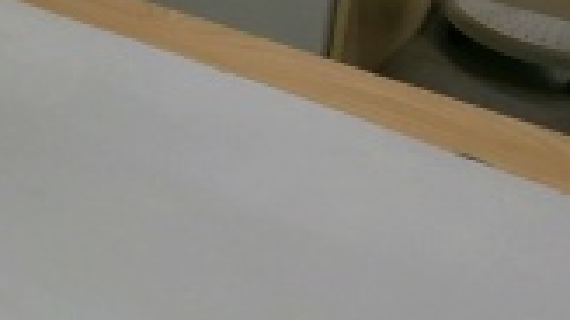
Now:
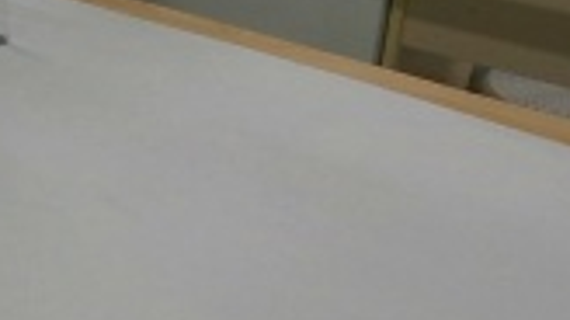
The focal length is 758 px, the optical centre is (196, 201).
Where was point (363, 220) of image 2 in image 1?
[272, 302]
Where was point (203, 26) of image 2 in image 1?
[127, 8]
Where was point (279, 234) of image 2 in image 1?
out of view
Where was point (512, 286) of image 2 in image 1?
out of view
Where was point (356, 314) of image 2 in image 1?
out of view
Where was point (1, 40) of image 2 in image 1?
out of view
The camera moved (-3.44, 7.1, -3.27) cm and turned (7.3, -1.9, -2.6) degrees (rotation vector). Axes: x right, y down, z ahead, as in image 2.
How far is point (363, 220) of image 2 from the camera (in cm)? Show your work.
In image 1: (272, 302)
Lens distortion: small
Corrected for the turn = (272, 302) rotated by (-7.3, 1.9, 2.6) degrees = (293, 407)
Parallax in y = 407 - 220 = 187 px
Pixels from centre = 407 - 201 = 206 px
Depth = (focal length × move down - pixels from centre × move ahead) / parallax = (758 × 7.1 - 206 × (-3.27)) / 187 = (5381.8 - (-673.62)) / 187 = 6055.42 / 187 = 32.4 cm
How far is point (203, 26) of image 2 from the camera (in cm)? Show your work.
In image 1: (127, 8)
Lens distortion: small
Corrected for the turn = (127, 8) rotated by (-7.3, 1.9, 2.6) degrees = (160, 106)
Parallax in y = 106 - 26 = 80 px
Pixels from centre = 106 - 201 = -95 px
Depth = (focal length × move down - pixels from centre × move ahead) / parallax = (758 × 7.1 - (-95) × (-3.27)) / 80 = (5381.8 - 310.65) / 80 = 5071.15 / 80 = 63.4 cm
